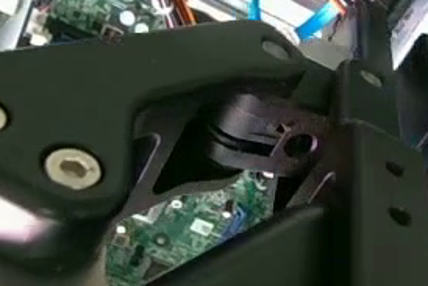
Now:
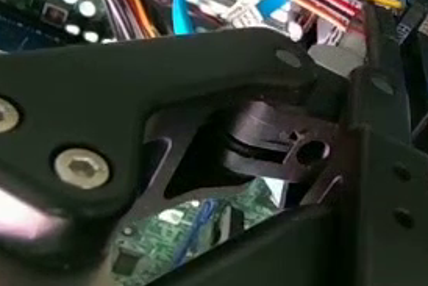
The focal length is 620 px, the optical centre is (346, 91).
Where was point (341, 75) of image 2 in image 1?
moved
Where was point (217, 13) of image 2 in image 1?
hidden
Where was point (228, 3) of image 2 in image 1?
hidden
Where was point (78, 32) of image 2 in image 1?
hidden
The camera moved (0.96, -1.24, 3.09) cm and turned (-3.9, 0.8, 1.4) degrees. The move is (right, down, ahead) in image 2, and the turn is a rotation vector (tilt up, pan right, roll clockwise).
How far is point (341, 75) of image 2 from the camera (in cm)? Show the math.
In image 1: it moved, so can't triangulate
Estimated depth ≈ 12.3 cm
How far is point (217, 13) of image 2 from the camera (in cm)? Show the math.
In image 1: hidden, so can't triangulate
Estimated depth ≈ 32.4 cm
